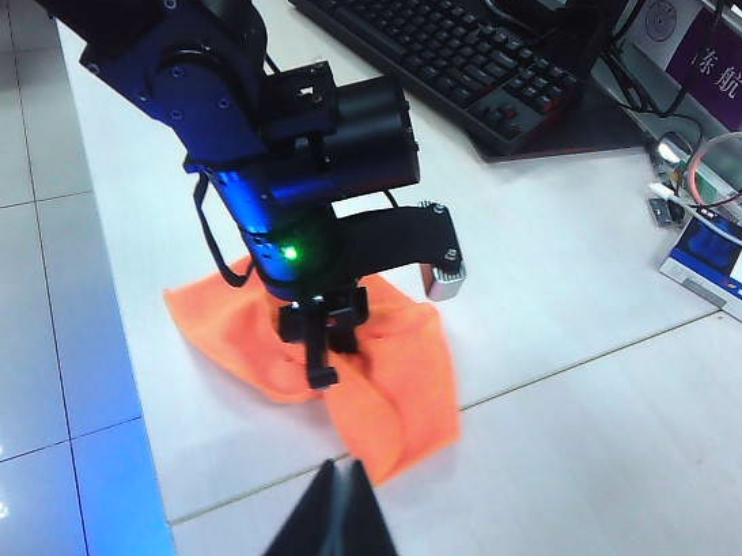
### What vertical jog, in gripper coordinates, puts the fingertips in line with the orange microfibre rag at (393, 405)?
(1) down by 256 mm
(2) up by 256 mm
1

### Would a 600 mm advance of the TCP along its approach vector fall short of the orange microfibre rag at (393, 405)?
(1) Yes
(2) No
2

